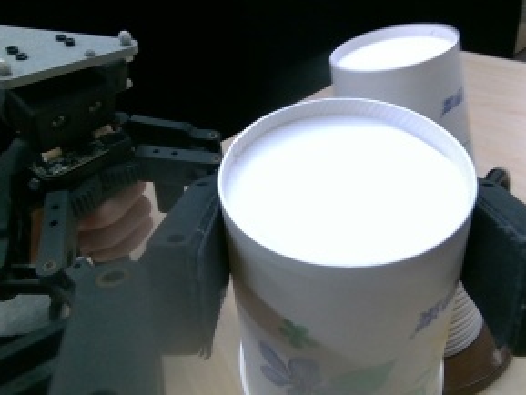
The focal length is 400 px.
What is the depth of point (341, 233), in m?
0.075
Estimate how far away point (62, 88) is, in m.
0.177
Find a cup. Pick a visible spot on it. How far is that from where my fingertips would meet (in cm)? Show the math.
Where the fingertips would meet: at (336, 199), depth ≈ 11.2 cm
Cup: at (346, 181), depth ≈ 8.5 cm
Forward = object depth - fingertip depth = 8.5 - 11.2 = -2.7 cm
Right of the fingertips ≈ 0.0 cm
Down from the fingertips ≈ -0.5 cm
Straight-line distance = √(forward² + right² + down²) = √((-2.7)² + 0.0² + (-0.5)²) = 2.7 cm
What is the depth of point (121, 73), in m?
0.188
